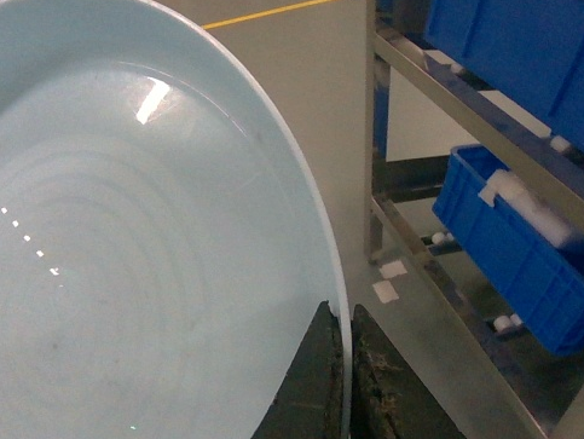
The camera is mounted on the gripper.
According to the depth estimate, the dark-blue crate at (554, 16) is fifty-eight centimetres from the camera.
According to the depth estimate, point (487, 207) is ninety-four centimetres from the camera.
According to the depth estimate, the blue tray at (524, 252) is eighty-seven centimetres from the camera.
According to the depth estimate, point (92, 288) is thirteen centimetres from the camera.
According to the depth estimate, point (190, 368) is twelve centimetres from the camera.
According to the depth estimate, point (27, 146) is fourteen centimetres from the camera.
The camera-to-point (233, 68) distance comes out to nine centimetres.
